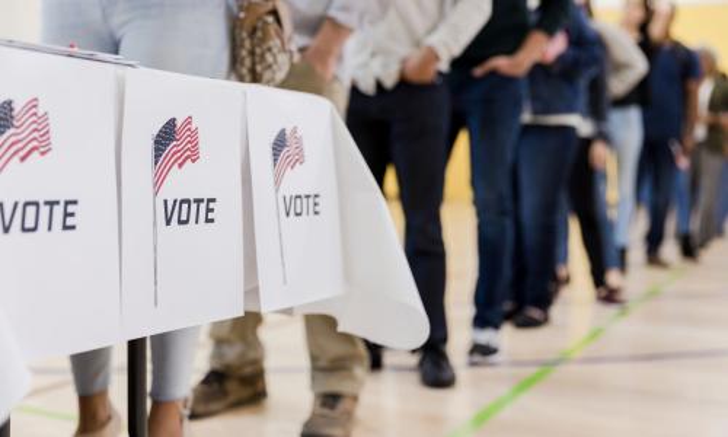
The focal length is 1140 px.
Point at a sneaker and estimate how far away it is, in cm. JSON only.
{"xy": [226, 392], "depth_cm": 338.5}
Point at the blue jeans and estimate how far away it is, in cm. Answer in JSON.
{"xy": [417, 171], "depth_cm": 362.1}
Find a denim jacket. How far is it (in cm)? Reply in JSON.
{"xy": [567, 72], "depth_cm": 468.3}
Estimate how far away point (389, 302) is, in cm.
273.8
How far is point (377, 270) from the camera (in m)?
2.727
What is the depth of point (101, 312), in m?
2.252
